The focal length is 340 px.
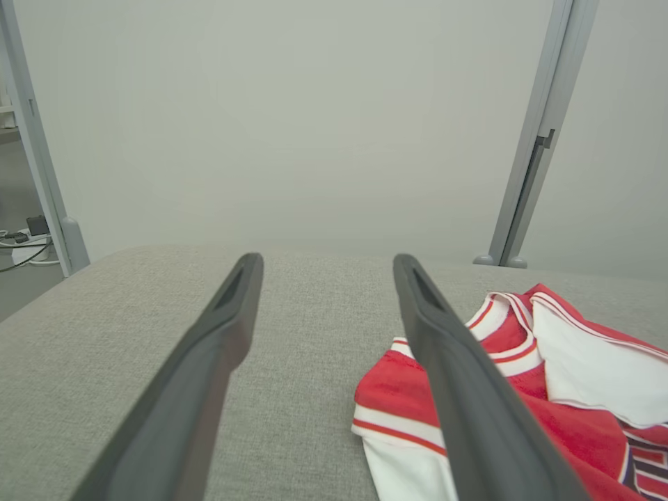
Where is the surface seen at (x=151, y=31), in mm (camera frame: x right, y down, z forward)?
(-322, -387, 584)

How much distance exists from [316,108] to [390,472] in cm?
57.3

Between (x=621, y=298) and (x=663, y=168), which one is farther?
(x=663, y=168)

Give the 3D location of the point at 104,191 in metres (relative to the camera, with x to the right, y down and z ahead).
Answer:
(-0.503, -0.129, 0.744)

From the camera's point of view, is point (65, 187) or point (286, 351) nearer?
point (286, 351)

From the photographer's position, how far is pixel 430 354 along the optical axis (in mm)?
76

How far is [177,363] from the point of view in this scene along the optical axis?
0.225ft

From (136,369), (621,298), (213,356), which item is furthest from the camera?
(621,298)

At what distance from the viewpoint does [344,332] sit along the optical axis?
0.290 meters

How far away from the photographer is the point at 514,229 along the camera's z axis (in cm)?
68.4

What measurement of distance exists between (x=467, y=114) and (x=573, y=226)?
1.023ft

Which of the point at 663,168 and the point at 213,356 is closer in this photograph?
the point at 213,356

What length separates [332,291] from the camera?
1.148 feet

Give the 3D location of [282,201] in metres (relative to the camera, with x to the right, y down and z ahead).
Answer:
(-0.105, -0.100, 0.704)

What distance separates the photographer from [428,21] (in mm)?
531

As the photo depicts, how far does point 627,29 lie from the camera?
1.637 feet

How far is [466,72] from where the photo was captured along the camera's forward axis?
1.826 feet

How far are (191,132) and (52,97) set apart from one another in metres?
0.293

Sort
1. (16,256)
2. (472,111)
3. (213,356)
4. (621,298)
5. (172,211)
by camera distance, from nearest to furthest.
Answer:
(213,356)
(621,298)
(472,111)
(172,211)
(16,256)

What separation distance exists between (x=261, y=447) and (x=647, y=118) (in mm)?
761

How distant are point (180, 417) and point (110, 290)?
1.157 ft

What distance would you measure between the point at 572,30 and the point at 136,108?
78.0 centimetres

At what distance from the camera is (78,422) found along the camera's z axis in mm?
214
